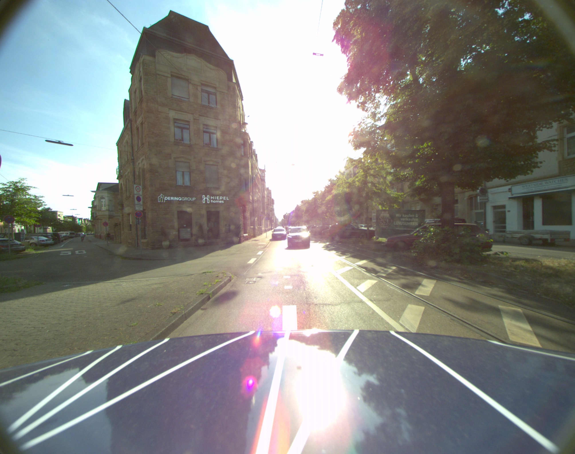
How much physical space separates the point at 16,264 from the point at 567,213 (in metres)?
34.4

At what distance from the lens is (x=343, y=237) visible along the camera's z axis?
66.8ft

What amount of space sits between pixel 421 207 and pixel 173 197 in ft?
92.4

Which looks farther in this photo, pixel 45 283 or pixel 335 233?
pixel 335 233

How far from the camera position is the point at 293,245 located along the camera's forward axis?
17.4m

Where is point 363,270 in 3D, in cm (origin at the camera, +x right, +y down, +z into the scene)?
(269, 148, 730)

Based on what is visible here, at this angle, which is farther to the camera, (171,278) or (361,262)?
(361,262)

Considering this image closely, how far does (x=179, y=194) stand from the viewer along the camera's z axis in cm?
1652

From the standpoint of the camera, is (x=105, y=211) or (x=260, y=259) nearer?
(x=260, y=259)

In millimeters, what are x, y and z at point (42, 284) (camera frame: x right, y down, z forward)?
(-8278, 1842, 6780)

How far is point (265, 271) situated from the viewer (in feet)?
24.8

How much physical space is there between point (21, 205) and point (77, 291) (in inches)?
837

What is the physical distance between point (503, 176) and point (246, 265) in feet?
31.3

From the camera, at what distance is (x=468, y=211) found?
64.4 ft

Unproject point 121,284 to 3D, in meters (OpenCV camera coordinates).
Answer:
(-5.31, 1.77, 6.42)

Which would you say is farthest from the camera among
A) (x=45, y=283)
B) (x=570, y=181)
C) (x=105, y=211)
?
(x=105, y=211)

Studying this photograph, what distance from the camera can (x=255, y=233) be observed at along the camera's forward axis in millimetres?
28794

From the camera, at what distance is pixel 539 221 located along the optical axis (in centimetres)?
1416

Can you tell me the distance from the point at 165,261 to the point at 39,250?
74.7 ft

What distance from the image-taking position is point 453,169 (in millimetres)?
6702

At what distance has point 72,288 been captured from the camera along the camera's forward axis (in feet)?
19.9

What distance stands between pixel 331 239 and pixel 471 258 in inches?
598

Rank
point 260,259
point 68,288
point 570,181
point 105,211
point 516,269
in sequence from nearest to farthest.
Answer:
1. point 516,269
2. point 68,288
3. point 260,259
4. point 570,181
5. point 105,211
